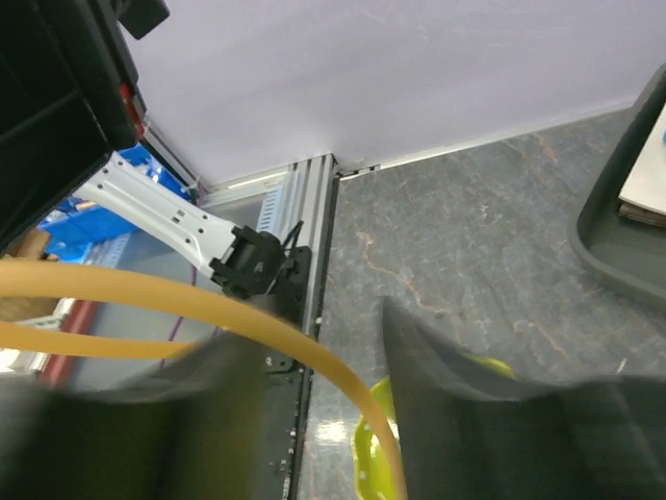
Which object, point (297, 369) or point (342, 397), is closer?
point (342, 397)

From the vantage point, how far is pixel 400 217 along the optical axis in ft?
1.981

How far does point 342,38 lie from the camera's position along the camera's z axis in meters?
0.584

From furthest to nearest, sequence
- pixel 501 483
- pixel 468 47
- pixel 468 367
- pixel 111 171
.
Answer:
pixel 468 47 > pixel 111 171 > pixel 468 367 > pixel 501 483

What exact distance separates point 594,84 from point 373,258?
0.421 meters

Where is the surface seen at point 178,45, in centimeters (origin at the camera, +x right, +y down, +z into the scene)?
(-23.4, -31.5, 61.8)

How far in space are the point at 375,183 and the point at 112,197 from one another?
38.5 centimetres

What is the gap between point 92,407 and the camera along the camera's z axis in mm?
41

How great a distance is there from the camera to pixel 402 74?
0.620 m

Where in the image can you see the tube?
[260, 323]

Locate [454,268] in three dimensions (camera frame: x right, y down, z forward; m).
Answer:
(0.157, 0.022, 0.519)

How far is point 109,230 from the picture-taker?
884mm

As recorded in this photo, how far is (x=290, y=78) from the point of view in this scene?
0.644 m

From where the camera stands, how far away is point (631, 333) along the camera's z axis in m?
0.397

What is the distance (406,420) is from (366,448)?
0.362m

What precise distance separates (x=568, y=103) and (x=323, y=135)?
0.396 meters

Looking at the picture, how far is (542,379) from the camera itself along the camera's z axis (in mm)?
405

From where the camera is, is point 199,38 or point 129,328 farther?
point 129,328
